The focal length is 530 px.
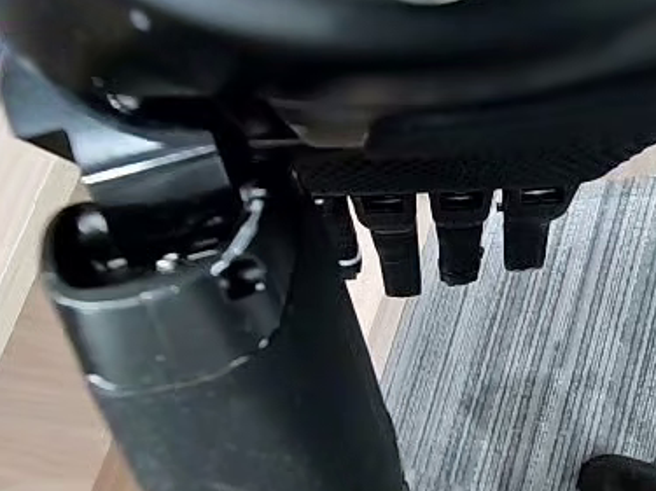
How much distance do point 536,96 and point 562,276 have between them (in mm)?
614

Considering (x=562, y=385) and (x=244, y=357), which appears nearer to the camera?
(x=244, y=357)

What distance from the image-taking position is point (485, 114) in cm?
5.6

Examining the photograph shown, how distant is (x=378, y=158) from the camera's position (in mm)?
67

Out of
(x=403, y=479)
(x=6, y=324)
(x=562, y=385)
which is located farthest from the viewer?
(x=562, y=385)

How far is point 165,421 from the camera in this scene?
0.203 feet

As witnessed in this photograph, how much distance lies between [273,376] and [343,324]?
13 mm

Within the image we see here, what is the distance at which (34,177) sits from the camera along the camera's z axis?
0.36 metres

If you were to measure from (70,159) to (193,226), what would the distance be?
0.054 feet

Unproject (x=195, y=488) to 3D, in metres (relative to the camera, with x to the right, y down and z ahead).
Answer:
(-0.017, 0.031, 0.066)

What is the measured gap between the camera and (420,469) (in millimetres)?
596

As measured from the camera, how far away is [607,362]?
0.54 meters

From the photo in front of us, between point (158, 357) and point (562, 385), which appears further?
point (562, 385)

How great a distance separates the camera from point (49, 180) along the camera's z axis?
36.0 centimetres

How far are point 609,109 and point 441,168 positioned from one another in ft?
0.08

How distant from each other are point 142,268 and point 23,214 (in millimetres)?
334

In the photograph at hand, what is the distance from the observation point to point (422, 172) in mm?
75

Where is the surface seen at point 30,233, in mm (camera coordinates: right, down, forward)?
(-179, -5, 354)

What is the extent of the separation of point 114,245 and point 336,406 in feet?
0.11

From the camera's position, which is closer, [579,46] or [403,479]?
[579,46]

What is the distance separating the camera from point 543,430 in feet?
1.79

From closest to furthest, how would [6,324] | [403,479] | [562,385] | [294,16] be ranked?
[294,16]
[403,479]
[6,324]
[562,385]

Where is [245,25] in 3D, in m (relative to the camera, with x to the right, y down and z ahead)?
(-0.007, -0.018, 0.048)
